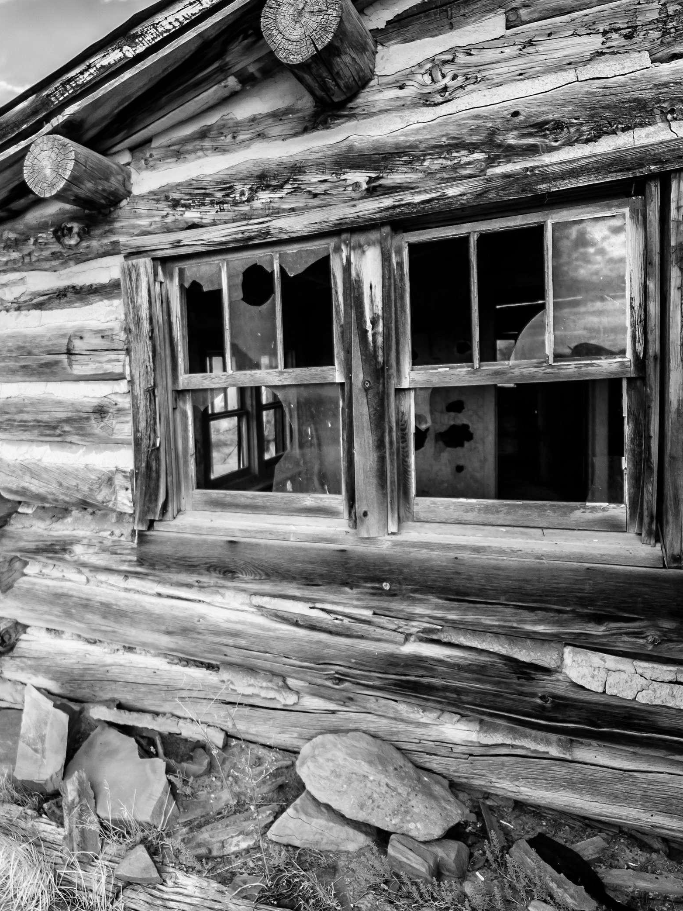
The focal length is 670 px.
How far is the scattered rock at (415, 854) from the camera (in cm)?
283.6
